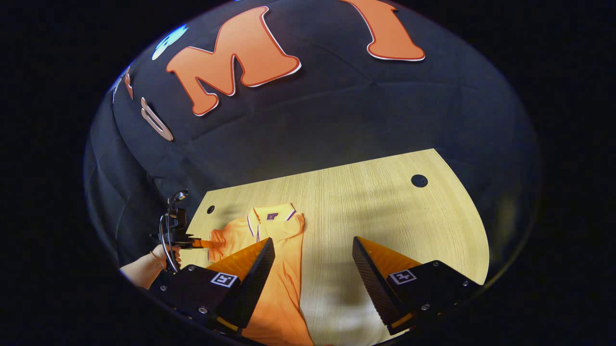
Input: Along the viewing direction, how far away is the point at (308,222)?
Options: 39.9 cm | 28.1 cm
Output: 39.9 cm
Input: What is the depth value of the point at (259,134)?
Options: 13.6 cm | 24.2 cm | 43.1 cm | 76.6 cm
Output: 43.1 cm
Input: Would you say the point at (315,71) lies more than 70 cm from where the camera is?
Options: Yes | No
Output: No
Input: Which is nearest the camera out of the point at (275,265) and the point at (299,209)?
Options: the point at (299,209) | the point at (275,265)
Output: the point at (275,265)
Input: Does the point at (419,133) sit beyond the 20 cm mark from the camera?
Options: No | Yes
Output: Yes
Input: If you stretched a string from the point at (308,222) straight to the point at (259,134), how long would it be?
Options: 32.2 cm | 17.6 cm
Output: 32.2 cm
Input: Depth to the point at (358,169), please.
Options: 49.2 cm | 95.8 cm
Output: 49.2 cm
